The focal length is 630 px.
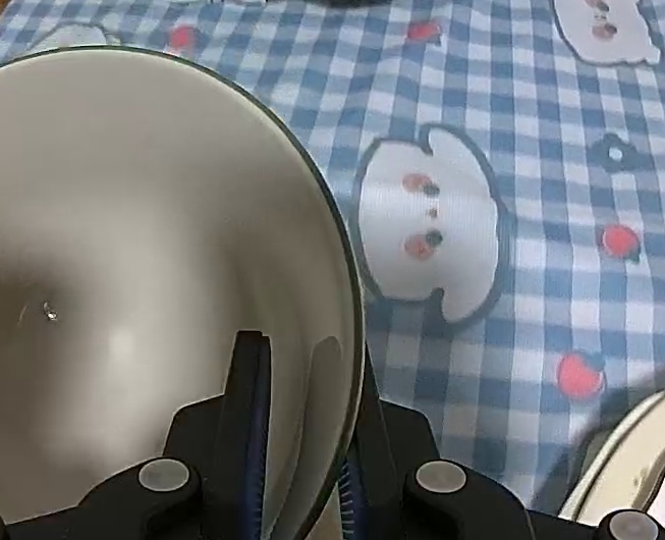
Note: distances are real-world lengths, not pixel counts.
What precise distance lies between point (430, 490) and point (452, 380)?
0.202 metres

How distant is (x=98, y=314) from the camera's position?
155mm

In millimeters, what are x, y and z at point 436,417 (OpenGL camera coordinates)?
(46, -65, -269)

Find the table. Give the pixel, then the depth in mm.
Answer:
(659,129), 341 mm

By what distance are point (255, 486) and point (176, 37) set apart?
37.2 cm

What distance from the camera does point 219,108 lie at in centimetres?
11.7

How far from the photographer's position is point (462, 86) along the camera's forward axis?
0.360 m

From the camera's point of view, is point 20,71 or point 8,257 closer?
point 20,71

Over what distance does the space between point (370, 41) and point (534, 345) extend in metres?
0.218

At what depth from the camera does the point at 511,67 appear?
0.367 metres

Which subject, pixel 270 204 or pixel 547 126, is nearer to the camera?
pixel 270 204

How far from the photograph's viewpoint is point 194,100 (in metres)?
0.120

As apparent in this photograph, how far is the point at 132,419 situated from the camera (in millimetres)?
152

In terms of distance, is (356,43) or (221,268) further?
(356,43)

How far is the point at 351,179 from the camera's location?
0.328m

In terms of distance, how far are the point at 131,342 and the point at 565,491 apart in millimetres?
196

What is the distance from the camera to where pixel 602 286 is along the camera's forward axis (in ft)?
0.962

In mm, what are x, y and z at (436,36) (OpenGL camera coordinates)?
(68, 147, -375)
